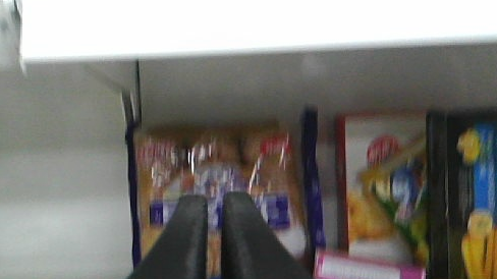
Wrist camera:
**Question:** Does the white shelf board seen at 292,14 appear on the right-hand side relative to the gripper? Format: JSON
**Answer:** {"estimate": true}

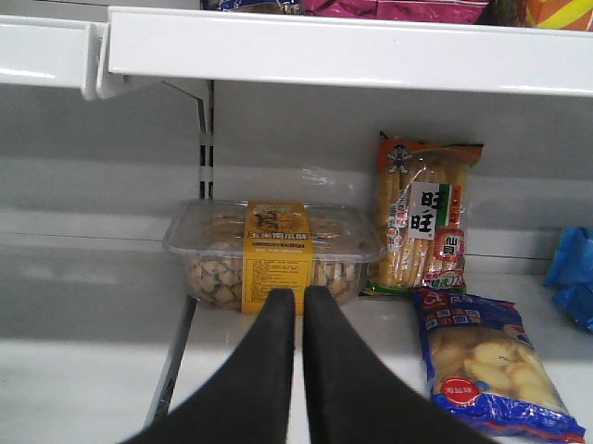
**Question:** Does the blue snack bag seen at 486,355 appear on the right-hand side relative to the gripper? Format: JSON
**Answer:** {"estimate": true}

